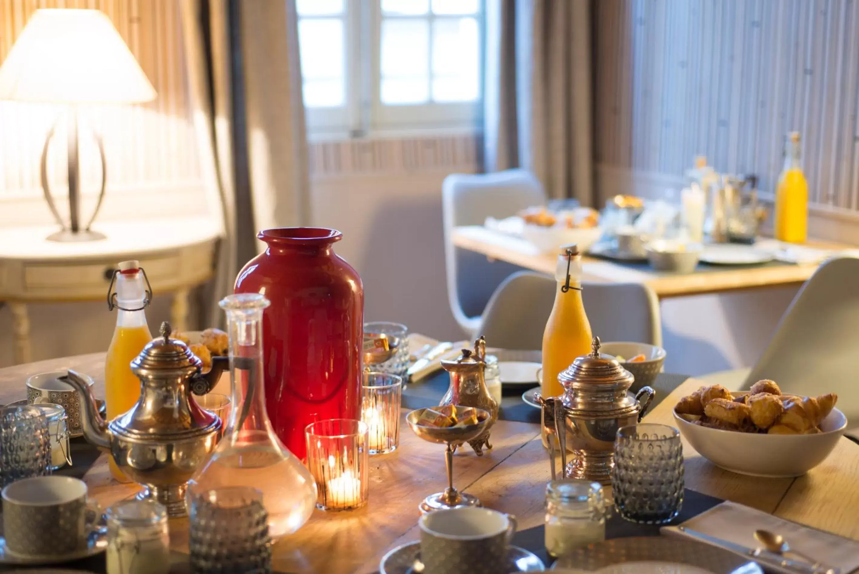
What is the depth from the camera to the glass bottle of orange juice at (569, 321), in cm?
137.9
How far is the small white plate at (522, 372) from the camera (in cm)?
165.2
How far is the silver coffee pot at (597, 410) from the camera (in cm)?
118.2
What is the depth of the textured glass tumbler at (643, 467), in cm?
106.7
